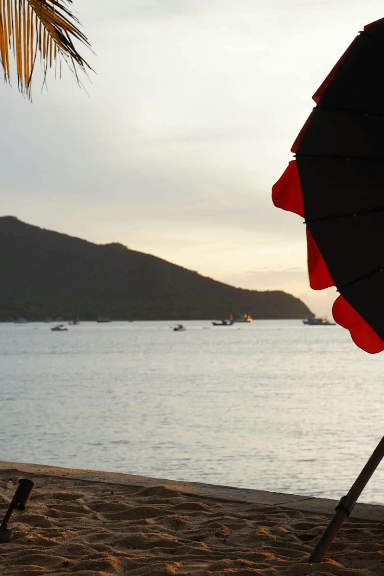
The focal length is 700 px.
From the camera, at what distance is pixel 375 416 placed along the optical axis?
2257 cm

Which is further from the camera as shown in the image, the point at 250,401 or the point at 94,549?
the point at 250,401

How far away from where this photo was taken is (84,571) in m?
3.67

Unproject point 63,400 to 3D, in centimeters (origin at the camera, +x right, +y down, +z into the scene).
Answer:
(-517, 454, 2800)

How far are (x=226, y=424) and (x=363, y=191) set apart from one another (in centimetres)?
1618

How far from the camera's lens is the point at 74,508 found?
5.23 metres

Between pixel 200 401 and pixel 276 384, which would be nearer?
pixel 200 401

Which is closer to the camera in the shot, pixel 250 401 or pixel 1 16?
pixel 1 16

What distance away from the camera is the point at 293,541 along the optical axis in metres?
4.35

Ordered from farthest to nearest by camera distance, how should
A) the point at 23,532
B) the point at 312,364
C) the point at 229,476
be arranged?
the point at 312,364
the point at 229,476
the point at 23,532

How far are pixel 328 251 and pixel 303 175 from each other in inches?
19.0

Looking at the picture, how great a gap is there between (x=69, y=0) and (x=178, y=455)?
11.6 metres

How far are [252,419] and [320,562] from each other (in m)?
17.4

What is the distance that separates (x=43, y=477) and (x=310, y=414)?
1707cm

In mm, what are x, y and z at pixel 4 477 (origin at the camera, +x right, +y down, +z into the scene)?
(-1757, 1773, 6512)

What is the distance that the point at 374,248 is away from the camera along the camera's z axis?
4.19 meters

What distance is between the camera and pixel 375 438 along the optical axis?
1734 cm

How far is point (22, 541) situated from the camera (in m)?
4.32

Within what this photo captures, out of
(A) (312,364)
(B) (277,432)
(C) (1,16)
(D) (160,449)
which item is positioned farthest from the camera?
(A) (312,364)

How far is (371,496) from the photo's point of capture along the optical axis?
1033 cm

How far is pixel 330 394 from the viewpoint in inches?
1204

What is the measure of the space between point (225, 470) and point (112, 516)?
25.4 ft

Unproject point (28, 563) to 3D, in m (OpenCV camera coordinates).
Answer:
(-0.91, 1.54, 3.89)
